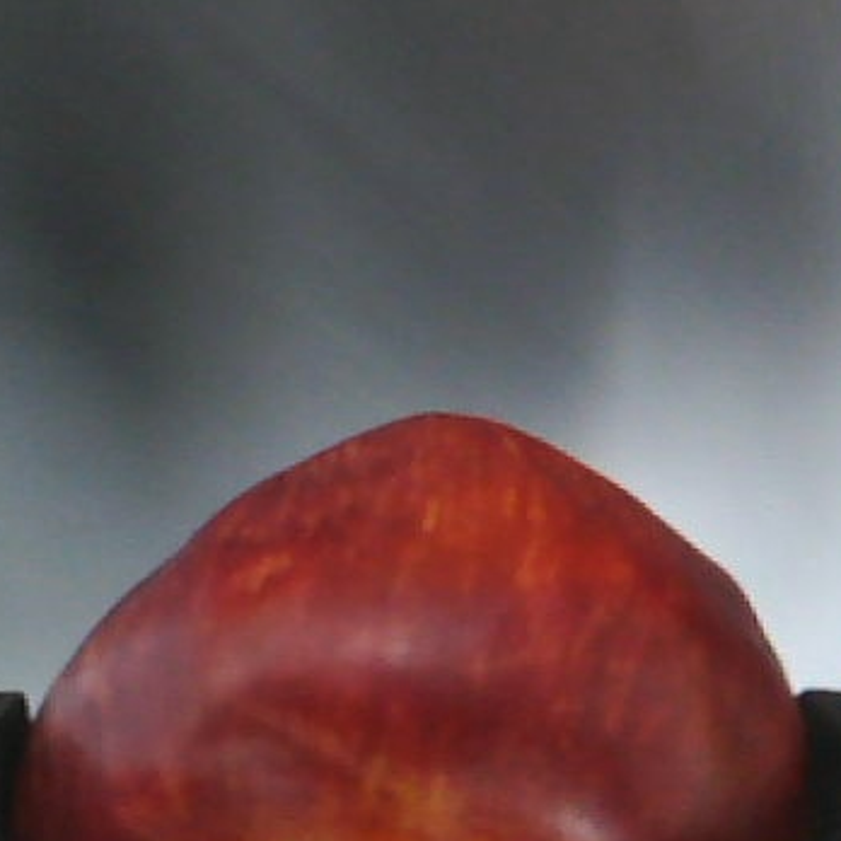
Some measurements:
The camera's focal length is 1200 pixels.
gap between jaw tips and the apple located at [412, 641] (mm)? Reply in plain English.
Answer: The separation between the fingertips and the apple located at [412, 641] measures 30 mm.
